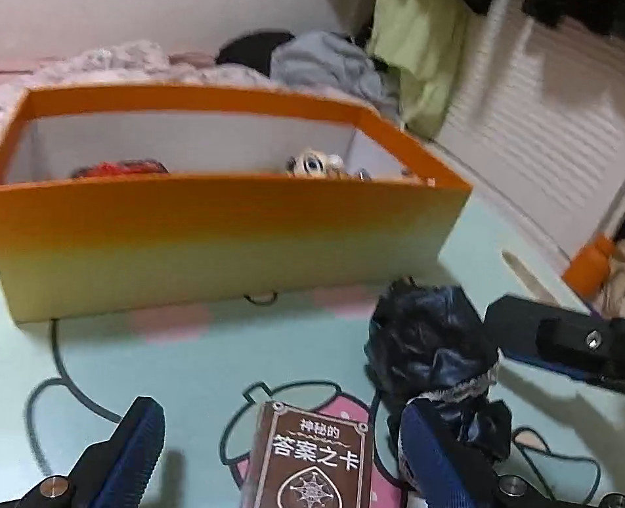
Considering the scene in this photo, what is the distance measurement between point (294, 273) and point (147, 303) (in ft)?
0.242

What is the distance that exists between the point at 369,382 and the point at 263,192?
0.312 ft

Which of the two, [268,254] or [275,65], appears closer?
[268,254]

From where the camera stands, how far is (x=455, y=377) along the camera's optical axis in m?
0.140

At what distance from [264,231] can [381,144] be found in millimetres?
150

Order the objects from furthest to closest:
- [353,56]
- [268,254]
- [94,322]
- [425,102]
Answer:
[353,56] > [425,102] > [268,254] > [94,322]

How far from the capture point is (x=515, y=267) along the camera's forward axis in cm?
33.3

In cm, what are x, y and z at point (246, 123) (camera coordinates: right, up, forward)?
(-4.4, 9.0, 26.6)

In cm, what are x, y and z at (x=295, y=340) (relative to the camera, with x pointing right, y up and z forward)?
(-0.8, -4.0, 18.2)

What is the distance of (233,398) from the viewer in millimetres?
148

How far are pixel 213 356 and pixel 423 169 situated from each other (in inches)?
7.07

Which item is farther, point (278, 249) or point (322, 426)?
point (278, 249)

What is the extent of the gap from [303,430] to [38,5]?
146.9 centimetres

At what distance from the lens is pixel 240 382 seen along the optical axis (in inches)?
6.11

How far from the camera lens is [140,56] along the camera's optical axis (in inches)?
39.96

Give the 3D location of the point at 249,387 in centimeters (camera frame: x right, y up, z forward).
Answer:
(-2.5, -5.3, 15.4)

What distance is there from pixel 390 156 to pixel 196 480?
0.780 ft

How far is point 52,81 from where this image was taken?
2.465 feet

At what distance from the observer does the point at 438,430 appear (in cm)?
9.3

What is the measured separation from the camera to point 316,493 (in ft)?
0.346

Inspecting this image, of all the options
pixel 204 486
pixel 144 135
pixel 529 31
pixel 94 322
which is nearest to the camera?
pixel 204 486

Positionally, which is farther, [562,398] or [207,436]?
[562,398]

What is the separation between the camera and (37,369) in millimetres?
127
